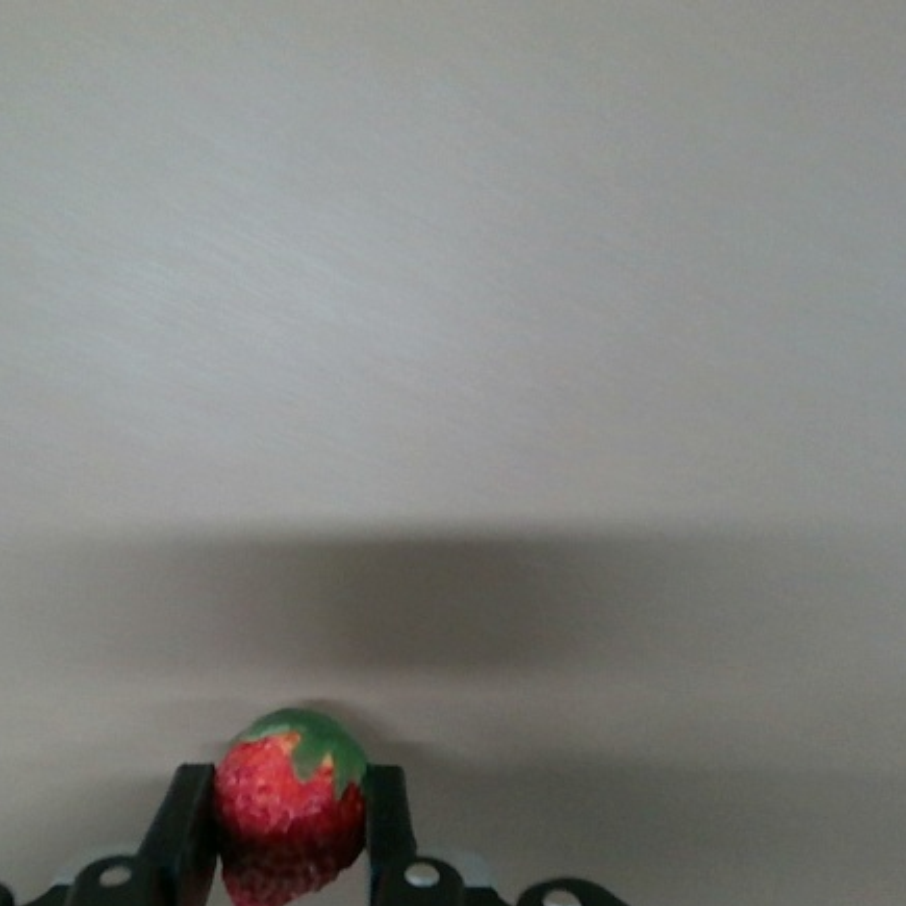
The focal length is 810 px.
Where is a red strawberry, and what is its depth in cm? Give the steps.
Pixel: (292, 771)
Edges: (290, 709), (290, 900)
Size in pixels = 900 - 709 = 191 px
Actual size ≈ 3.3 cm
Depth = focal length × actual size / size in pixels = 810 × 3.3 / 191 = 14.0 cm
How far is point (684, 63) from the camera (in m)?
0.158
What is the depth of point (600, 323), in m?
0.163
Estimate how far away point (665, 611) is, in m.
0.168
